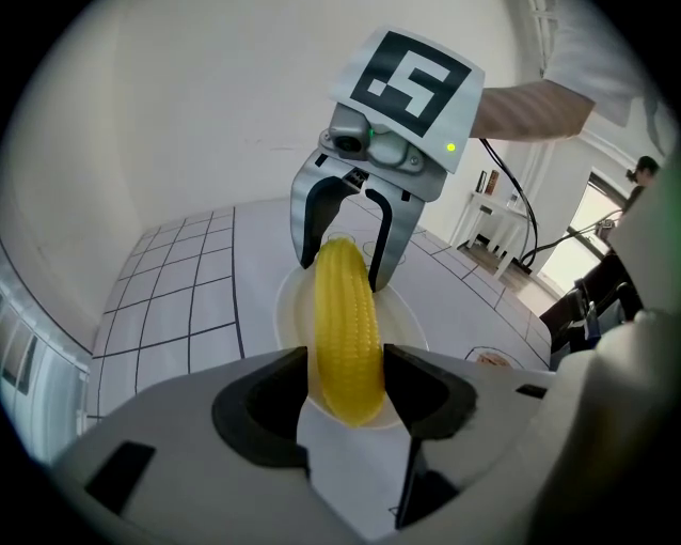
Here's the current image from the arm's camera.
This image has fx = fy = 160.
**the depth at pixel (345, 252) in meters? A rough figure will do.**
approximately 0.13 m

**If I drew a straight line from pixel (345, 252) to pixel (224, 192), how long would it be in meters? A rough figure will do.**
approximately 0.36 m

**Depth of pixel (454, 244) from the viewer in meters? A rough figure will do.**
approximately 1.33 m

